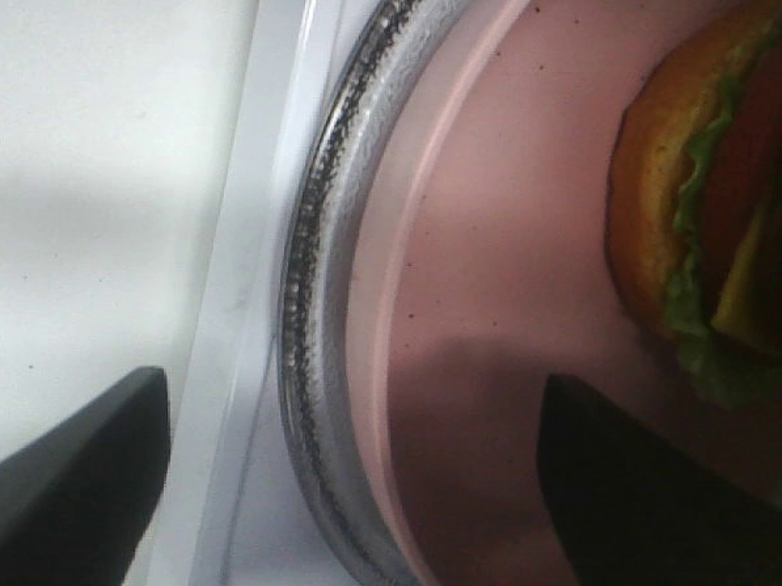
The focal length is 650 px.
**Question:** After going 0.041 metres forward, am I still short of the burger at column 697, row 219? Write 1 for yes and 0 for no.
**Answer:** 1

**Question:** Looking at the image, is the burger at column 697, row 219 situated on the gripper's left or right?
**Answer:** Going by the photo, right.

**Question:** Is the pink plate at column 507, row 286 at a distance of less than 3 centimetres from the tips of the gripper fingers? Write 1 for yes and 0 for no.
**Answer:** 0

